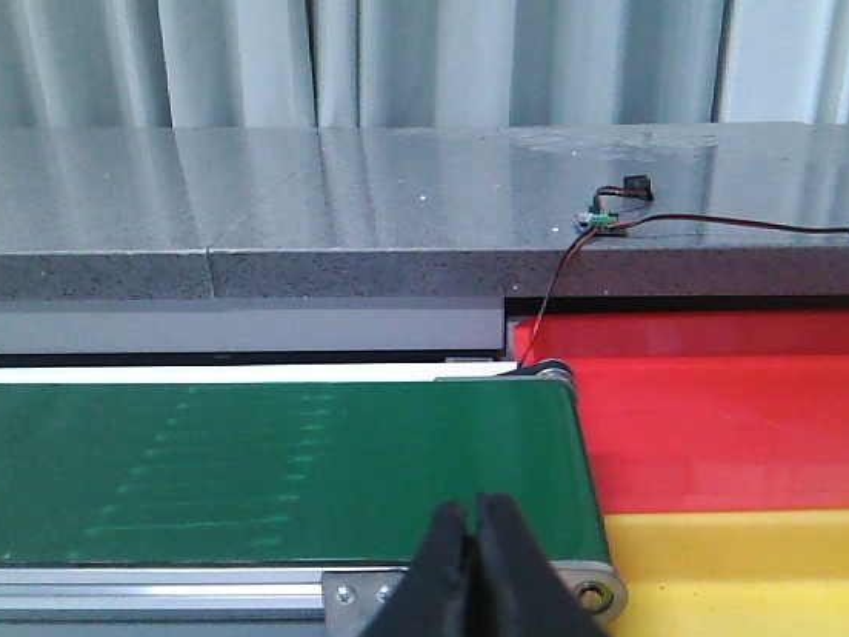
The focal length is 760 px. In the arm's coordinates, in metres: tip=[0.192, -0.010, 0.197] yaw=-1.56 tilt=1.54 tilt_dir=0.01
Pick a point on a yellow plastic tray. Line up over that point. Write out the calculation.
Yellow plastic tray: at (805, 623)
Where the gripper would land: below the picture
Error right in the picture ≈ 0.141 m
Error up in the picture ≈ 0.177 m
Picture right, in the arm's axes = (cos(yaw), sin(yaw)) = (cos(-1.56), sin(-1.56)) = (0.011, -1.000)
Picture up, in the arm's axes = (-sin(yaw), cos(yaw)) = (1.000, 0.011)
Move = error right * picture right + error up * picture up = 0.141 * (0.011, -1.000) + 0.177 * (1.000, 0.011) = (0.179, -0.139) m
Goal = tip + move = (0.192, -0.010) + (0.179, -0.139) = (0.371, -0.149) m
Length of the move = sqrt(0.179^2 + (-0.139)^2) = 0.227 m
Lined up before the move (within 0.02 m)? 0.227 >= 0.02, so no
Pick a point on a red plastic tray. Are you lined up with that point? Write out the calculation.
Red plastic tray: at (712, 411)
Where the gripper would land: below the picture
Error right in the picture ≈ 0.157 m
Error up in the picture ≈ 0.372 m
Picture right, in the arm's axes = (cos(yaw), sin(yaw)) = (cos(-1.56), sin(-1.56)) = (0.011, -1.000)
Picture up, in the arm's axes = (-sin(yaw), cos(yaw)) = (1.000, 0.011)
Move = error right * picture right + error up * picture up = 0.157 * (0.011, -1.000) + 0.372 * (1.000, 0.011) = (0.374, -0.153) m
Goal = tip + move = (0.192, -0.010) + (0.374, -0.153) = (0.566, -0.163) m
Length of the move = sqrt(0.374^2 + (-0.153)^2) = 0.404 m
Lined up (within 0.02 m)? 0.404 >= 0.02, so no
